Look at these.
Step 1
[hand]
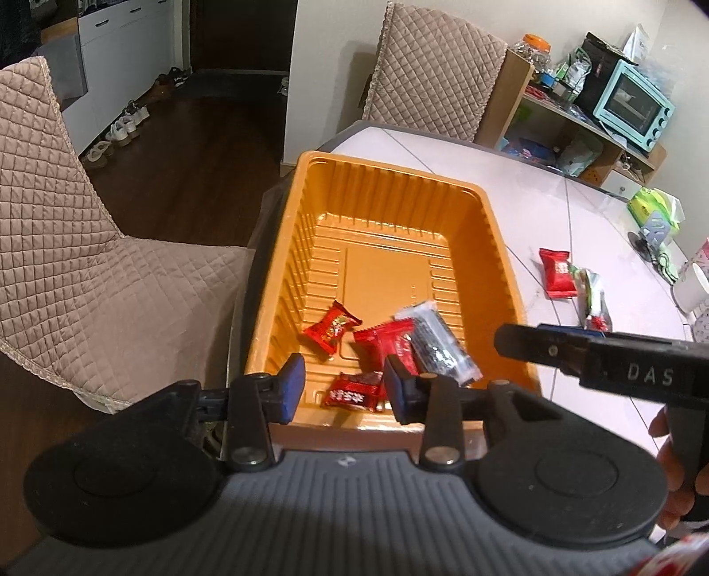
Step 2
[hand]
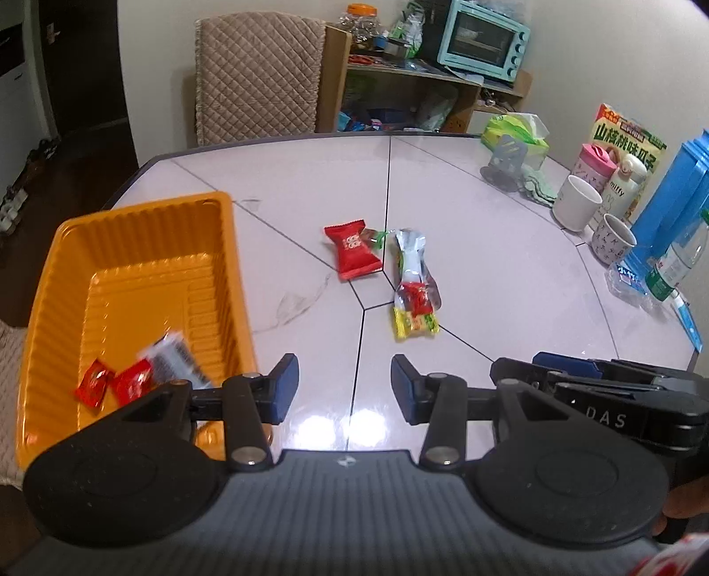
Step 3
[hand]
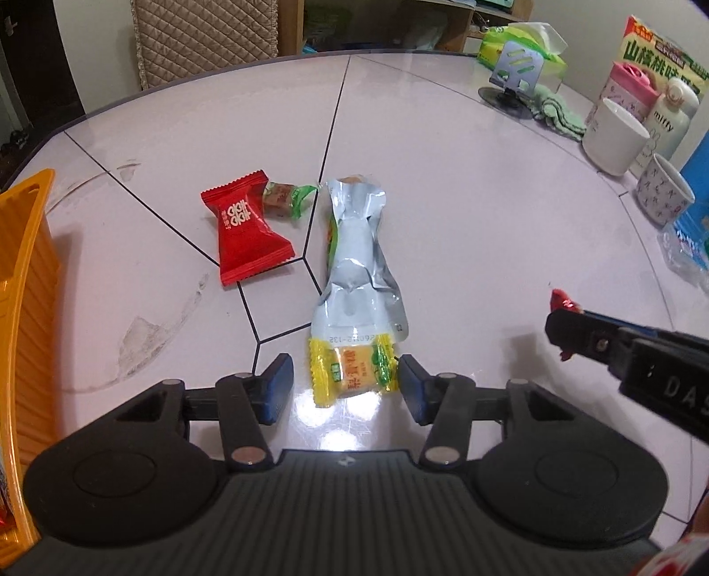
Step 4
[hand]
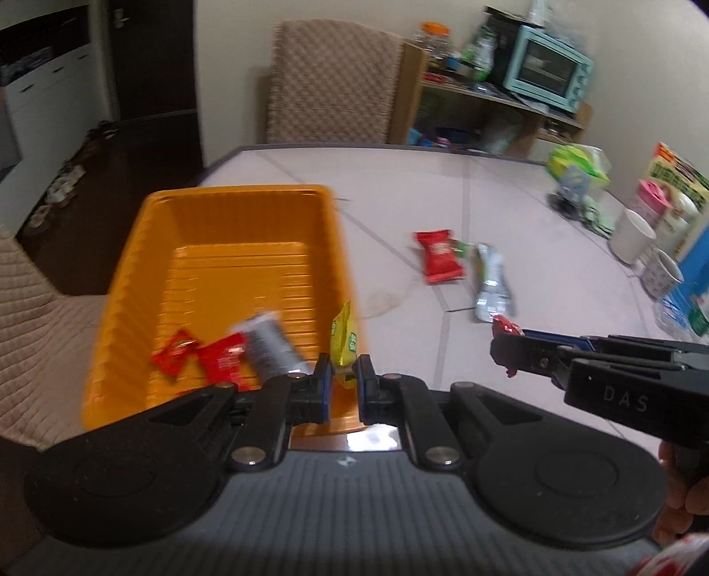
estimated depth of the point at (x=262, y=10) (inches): 36
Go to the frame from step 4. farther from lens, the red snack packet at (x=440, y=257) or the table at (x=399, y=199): table
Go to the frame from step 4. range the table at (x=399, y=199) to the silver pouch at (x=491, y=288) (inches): 8
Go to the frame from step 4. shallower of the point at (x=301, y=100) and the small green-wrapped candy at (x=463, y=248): small green-wrapped candy at (x=463, y=248)
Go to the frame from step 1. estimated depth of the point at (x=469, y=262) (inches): 13
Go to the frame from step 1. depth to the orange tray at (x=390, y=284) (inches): 13
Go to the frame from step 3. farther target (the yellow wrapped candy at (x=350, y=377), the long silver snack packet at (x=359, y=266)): long silver snack packet
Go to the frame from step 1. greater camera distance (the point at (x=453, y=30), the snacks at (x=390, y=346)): point at (x=453, y=30)
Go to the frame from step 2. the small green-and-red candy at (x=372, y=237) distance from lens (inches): 16
